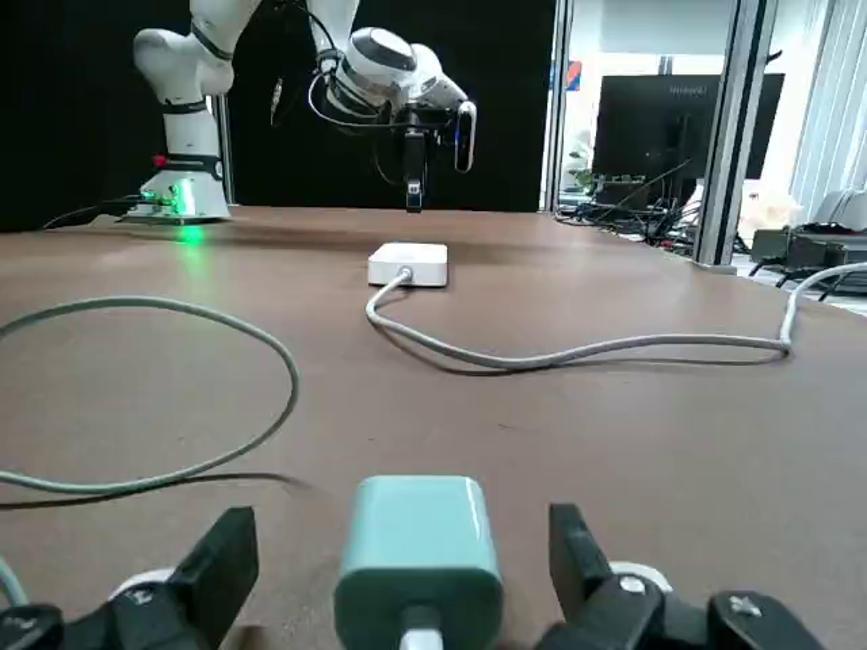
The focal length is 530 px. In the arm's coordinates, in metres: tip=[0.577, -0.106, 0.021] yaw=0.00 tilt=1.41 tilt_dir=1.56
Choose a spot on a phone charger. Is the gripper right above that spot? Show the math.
Phone charger: pixel (411, 542)
Where the gripper would land: (406, 510)
Error right in the picture: about 0.002 m
Error up in the picture: about -0.017 m
Picture right, in the arm's axes = (cos(yaw), sin(yaw)) = (cos(0.00), sin(0.00)) = (1.000, 0.000)
Picture up, in the arm's axes = (-sin(yaw), cos(yaw)) = (0.000, 1.000)
Move = error right * picture right + error up * picture up = 0.002 * (1.000, 0.000) + (-0.017) * (0.000, 1.000) = (0.002, -0.017) m
New position = tip + move = (0.577, -0.106) + (0.002, -0.017) = (0.579, -0.123) m
Distance to move = sqrt(0.002^2 + (-0.017)^2) = 0.017 m
Lined up (within 0.02 m)? 0.017 < 0.02, so yes
